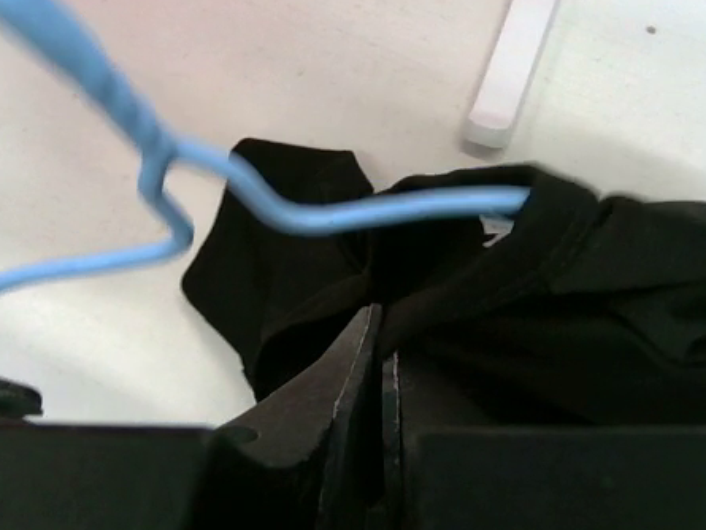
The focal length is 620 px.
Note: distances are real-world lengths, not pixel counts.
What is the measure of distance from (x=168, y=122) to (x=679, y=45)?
370 mm

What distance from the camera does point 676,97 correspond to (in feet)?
1.349

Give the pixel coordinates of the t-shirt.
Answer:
[663,294]

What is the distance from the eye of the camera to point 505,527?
30 mm

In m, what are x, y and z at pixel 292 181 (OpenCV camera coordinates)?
(-0.040, -0.057, 0.429)

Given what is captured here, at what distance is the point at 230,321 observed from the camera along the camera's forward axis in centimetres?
41.8

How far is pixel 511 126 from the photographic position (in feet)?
1.324

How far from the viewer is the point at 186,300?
438 millimetres

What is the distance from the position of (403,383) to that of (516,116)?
34.8 cm

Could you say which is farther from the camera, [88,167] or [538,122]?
[88,167]

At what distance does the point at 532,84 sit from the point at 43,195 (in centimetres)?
35.9

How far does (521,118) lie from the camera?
42.5 centimetres

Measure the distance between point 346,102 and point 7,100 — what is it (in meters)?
0.255

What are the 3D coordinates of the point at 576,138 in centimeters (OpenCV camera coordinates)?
(15.5, -8.7, 41.7)

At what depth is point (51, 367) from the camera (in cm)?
44.3

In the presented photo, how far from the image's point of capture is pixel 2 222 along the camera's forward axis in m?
0.466

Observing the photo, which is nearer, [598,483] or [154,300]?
[598,483]

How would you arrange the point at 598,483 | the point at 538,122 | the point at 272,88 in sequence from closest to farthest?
1. the point at 598,483
2. the point at 538,122
3. the point at 272,88
